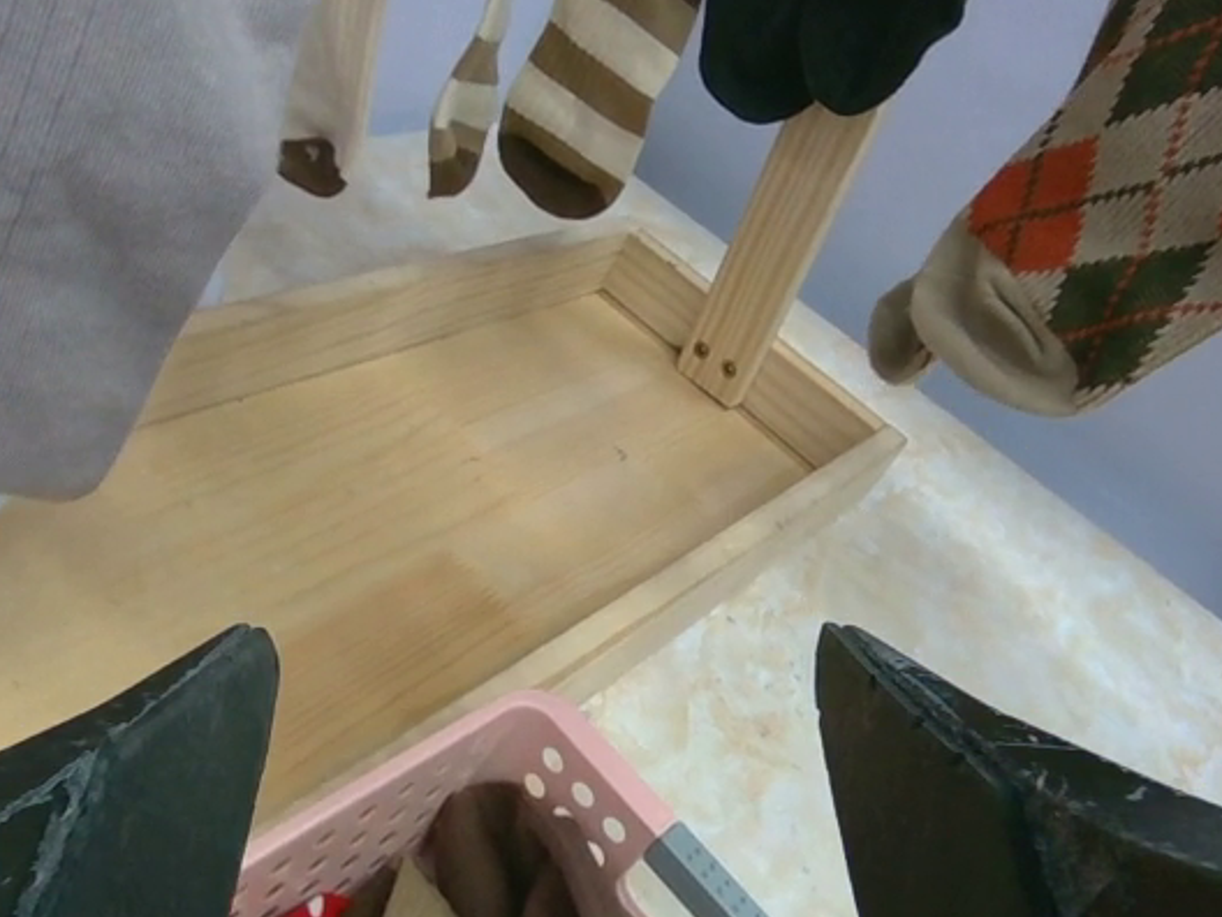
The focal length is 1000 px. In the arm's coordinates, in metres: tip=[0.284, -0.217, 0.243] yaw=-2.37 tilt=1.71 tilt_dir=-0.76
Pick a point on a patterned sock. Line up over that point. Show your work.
Patterned sock: pixel (466, 105)
Spot straight below the gripper: below the image
Error right in the image ≈ -0.017 m
Error up in the image ≈ 0.437 m
Image right, in the arm's axes = (cos(yaw), sin(yaw)) = (cos(-2.37), sin(-2.37)) = (-0.717, -0.697)
Image up, in the arm's axes = (-sin(yaw), cos(yaw)) = (0.697, -0.717)
Move = error right · image right + error up · image up = -0.017 · (-0.717, -0.697) + 0.437 · (0.697, -0.717) = (0.317, -0.301) m
Target = tip + move = (0.284, -0.217) + (0.317, -0.301) = (0.601, -0.518) m
Distance to move = √(0.317² + (-0.301)²) = 0.437 m
Lined up to begin with (within 0.02 m)? 0.437 ≥ 0.02, so no
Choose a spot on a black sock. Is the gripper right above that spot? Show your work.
Black sock: pixel (760, 12)
Spot straight below the gripper: below the image
Error right in the image ≈ 0.107 m
Error up in the image ≈ 0.429 m
Image right, in the arm's axes = (cos(yaw), sin(yaw)) = (cos(-2.37), sin(-2.37)) = (-0.717, -0.697)
Image up, in the arm's axes = (-sin(yaw), cos(yaw)) = (0.697, -0.717)
Move = error right · image right + error up · image up = 0.107 · (-0.717, -0.697) + 0.429 · (0.697, -0.717) = (0.222, -0.382) m
Target = tip + move = (0.284, -0.217) + (0.222, -0.382) = (0.506, -0.599) m
Distance to move = √(0.222² + (-0.382)²) = 0.442 m
Lined up (within 0.02 m)? 0.442 ≥ 0.02, so no
